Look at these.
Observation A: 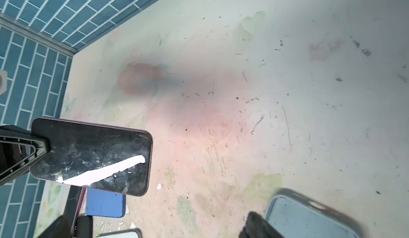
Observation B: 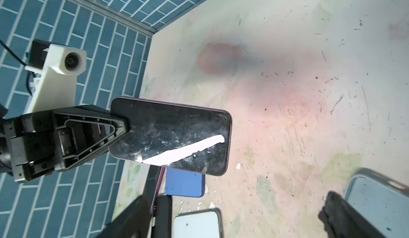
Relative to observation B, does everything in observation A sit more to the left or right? left
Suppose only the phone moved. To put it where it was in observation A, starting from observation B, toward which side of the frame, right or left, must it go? left
